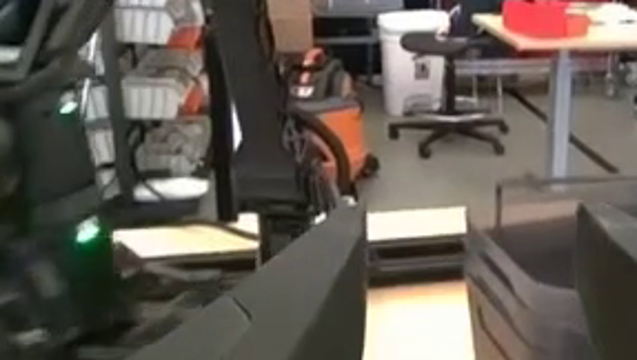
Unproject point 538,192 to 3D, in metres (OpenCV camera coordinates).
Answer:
(0.157, 0.009, 0.498)

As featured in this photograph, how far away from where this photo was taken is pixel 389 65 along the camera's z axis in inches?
135.56

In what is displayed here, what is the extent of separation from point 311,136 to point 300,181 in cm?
4.5

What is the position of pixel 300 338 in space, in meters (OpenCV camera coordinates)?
(-0.001, 0.014, 0.068)

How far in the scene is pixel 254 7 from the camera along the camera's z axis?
58.1cm

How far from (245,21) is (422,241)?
1.008 ft

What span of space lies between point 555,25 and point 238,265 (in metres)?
1.815

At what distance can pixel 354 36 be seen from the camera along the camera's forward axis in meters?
3.607

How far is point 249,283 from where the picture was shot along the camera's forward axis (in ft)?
0.261

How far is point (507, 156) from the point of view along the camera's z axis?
10.270 ft

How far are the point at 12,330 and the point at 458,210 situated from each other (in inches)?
22.76

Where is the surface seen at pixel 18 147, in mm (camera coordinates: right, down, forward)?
(-123, -14, 313)

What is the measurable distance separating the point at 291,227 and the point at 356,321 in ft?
2.015

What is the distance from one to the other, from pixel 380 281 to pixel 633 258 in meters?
0.635

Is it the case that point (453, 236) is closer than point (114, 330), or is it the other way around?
point (114, 330)

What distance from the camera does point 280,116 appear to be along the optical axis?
648 millimetres

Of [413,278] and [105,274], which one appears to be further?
[413,278]

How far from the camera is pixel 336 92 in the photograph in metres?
2.906

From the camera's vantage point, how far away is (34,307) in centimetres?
33.8

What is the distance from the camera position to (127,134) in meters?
2.514
